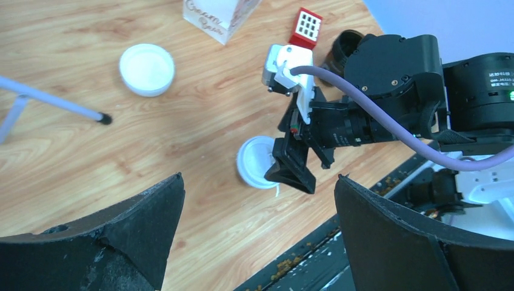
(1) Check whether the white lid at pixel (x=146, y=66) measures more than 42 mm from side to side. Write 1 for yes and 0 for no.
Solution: 1
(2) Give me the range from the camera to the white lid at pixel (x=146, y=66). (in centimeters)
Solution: 47.9
